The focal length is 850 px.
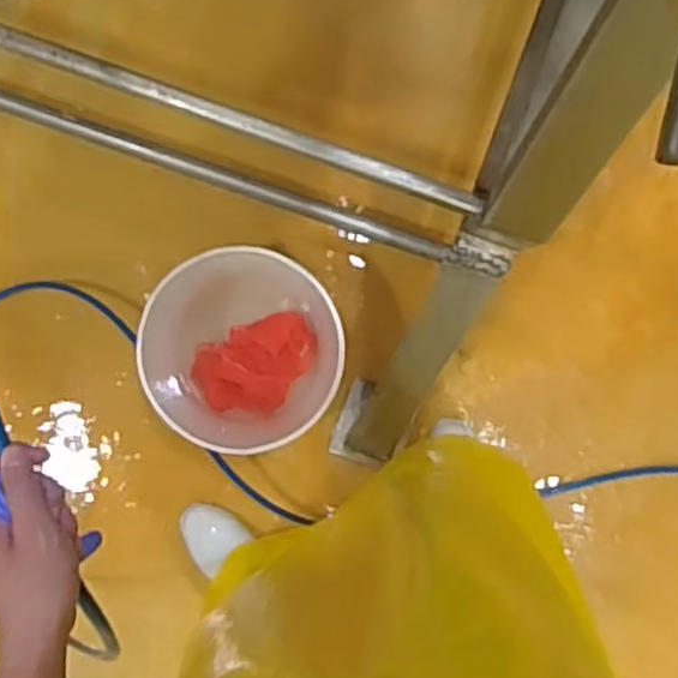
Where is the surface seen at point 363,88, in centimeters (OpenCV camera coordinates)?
(4.0, -45.0, 154.8)

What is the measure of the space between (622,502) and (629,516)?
26 mm

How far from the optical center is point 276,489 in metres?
1.45

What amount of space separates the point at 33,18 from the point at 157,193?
0.38 meters

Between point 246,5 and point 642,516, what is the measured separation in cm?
111.0

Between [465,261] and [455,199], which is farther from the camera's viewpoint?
[465,261]

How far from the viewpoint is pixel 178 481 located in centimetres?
146.1

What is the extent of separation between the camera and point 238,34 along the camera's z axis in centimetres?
151.7

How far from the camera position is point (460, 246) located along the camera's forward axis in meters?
1.09

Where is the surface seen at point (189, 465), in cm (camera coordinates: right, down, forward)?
(-26.4, 22.1, 146.0)

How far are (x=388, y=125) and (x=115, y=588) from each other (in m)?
0.95

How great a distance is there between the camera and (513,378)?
1.51 m

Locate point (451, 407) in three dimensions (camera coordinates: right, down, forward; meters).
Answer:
(0.194, 0.121, 1.501)

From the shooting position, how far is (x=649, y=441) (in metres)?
1.47

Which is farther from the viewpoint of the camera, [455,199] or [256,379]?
[256,379]

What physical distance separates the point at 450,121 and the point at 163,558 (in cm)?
91.0

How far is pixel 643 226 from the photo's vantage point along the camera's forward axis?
151.0cm

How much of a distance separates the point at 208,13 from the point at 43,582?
4.027ft

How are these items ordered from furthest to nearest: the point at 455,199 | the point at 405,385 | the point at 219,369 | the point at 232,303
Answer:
1. the point at 232,303
2. the point at 219,369
3. the point at 405,385
4. the point at 455,199

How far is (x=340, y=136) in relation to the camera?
5.151 ft

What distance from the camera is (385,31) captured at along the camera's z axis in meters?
1.52

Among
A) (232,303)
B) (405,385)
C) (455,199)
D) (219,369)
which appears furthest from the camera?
(232,303)

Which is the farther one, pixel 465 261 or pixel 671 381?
pixel 671 381
